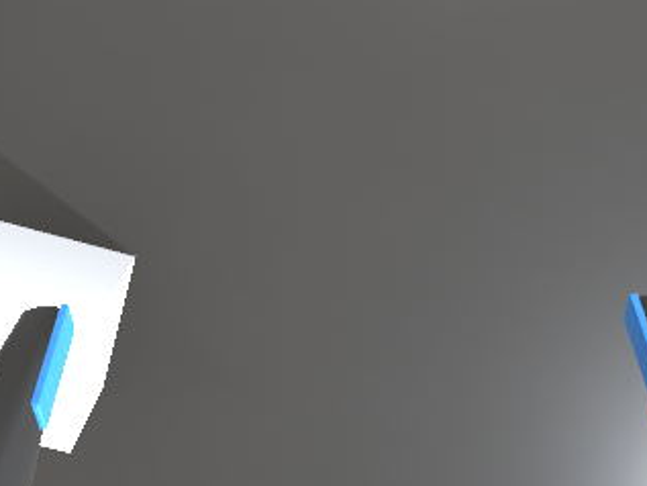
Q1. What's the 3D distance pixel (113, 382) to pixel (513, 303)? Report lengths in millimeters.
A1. Somewhere around 113 millimetres.

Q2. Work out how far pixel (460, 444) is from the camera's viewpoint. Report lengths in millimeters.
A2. That's 273 millimetres.

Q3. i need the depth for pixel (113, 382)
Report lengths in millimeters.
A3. Somewhere near 265 millimetres.

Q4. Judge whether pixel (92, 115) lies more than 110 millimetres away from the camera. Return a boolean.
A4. True

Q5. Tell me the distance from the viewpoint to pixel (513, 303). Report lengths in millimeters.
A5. Estimated at 263 millimetres.

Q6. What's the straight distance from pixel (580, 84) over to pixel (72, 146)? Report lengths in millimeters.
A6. My estimate is 134 millimetres.

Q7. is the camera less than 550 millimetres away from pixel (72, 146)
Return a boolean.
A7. True

